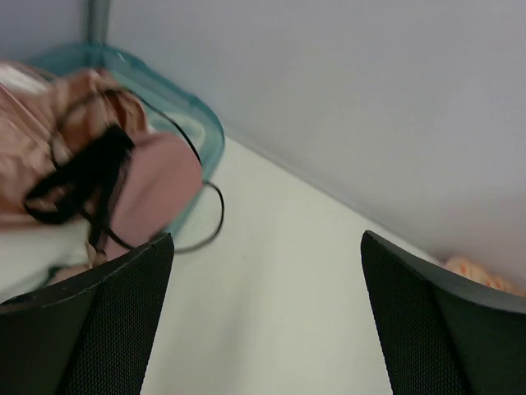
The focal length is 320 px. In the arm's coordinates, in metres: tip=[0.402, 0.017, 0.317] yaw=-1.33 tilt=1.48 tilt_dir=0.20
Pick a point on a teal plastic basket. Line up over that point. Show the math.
Teal plastic basket: pixel (179, 104)
Going straight down, the gripper lands at: (144, 344)
Offset right in the picture: about -0.028 m, ignoring height (the point only appears right of the landing spot because of the viewpoint)
Offset up in the picture: about 0.324 m
Picture right, in the arm's axes = (cos(yaw), sin(yaw)) = (cos(-1.33), sin(-1.33)) = (0.238, -0.971)
Picture up, in the arm's axes = (-sin(yaw), cos(yaw)) = (0.971, 0.238)
Move = offset right * picture right + offset up * picture up = -0.028 * (0.238, -0.971) + 0.324 * (0.971, 0.238) = (0.308, 0.104) m
Target = tip + move = (0.402, 0.017) + (0.308, 0.104) = (0.710, 0.121) m
Length of the move = sqrt(0.308^2 + 0.104^2) = 0.325 m
Lined up to begin with (within 0.02 m)? 0.325 >= 0.02, so no
